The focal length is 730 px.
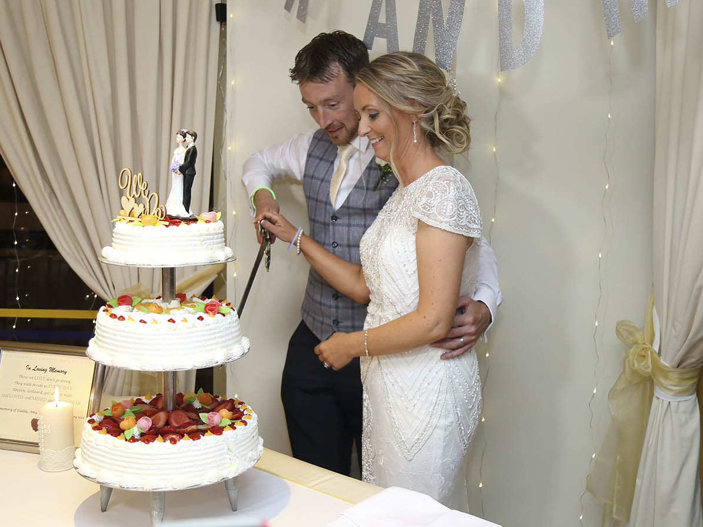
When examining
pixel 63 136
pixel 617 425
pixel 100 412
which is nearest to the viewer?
pixel 100 412

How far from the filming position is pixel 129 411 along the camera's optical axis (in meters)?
1.53

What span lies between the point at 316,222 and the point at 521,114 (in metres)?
0.81

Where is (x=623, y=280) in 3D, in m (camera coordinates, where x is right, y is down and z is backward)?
(0.95, 0.06, -2.52)

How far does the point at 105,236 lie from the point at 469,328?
5.31ft

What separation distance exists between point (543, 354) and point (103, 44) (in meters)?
2.06

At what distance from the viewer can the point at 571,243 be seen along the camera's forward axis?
8.36 feet

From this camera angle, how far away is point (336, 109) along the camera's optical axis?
233 cm

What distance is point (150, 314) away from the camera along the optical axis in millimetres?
1457

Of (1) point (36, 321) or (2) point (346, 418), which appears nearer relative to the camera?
(2) point (346, 418)

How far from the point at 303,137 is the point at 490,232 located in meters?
0.76

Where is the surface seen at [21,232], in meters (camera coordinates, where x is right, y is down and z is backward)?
(-1.43, -0.14, -3.18)

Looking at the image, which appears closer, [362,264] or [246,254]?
[362,264]

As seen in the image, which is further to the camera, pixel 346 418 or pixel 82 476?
pixel 346 418

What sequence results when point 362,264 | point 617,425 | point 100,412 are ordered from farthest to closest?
point 617,425, point 362,264, point 100,412

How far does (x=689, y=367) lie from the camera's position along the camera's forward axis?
2.17 m

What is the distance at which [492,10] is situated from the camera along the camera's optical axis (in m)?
2.53

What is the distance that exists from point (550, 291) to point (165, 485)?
1646 mm

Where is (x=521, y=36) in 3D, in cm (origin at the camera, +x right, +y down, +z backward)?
(59, -79, -250)

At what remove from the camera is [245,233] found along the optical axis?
115 inches

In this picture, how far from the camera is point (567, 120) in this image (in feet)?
8.19

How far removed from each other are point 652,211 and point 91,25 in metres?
2.21

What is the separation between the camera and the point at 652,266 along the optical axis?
96.4 inches
